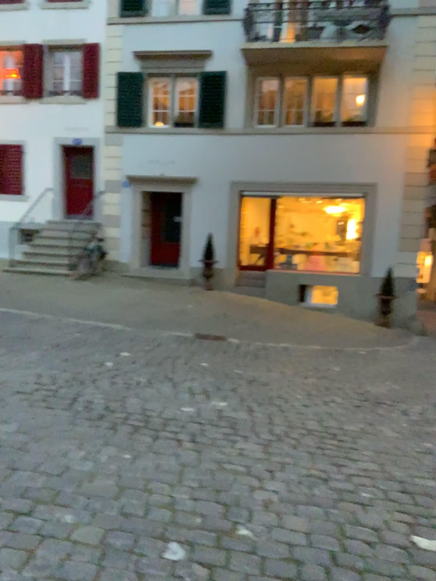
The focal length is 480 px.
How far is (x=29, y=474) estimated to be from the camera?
8.32 ft

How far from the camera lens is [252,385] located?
4.78 m

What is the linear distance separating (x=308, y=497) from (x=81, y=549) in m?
1.25

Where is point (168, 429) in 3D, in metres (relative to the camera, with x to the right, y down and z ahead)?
(-0.34, 1.02, 3.40)

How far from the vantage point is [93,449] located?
2910mm

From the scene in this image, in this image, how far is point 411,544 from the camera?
2330 mm

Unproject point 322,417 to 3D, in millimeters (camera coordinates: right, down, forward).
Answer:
(882, 1118, 4055)

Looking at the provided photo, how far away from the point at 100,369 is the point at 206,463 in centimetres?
209

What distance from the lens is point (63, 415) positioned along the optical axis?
3.41 m

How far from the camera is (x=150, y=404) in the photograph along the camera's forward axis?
3.90 meters

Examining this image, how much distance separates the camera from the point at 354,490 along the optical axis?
2805 mm

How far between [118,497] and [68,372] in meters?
2.26

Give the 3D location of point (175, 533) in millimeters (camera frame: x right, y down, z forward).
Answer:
(-191, 1124, 2184)

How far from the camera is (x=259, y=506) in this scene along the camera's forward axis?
250 centimetres

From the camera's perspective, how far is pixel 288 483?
2.79 meters
